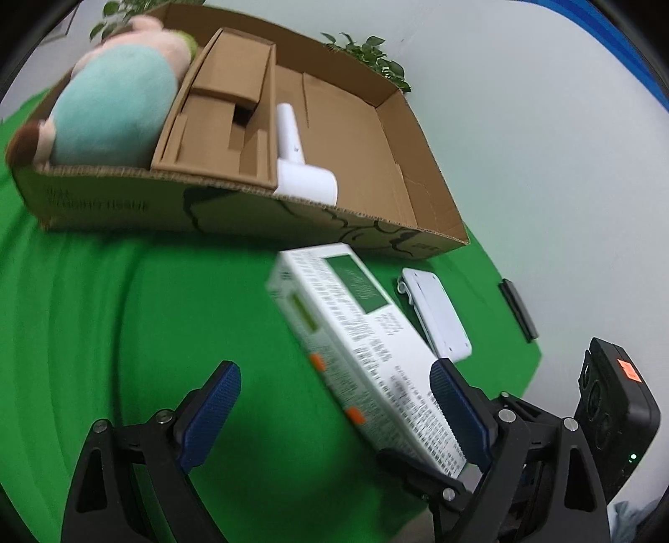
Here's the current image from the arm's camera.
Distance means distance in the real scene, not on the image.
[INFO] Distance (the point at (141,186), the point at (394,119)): 444 millimeters
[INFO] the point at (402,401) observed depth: 140 millimeters
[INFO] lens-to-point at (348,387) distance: 154 millimeters
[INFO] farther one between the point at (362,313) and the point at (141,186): the point at (362,313)
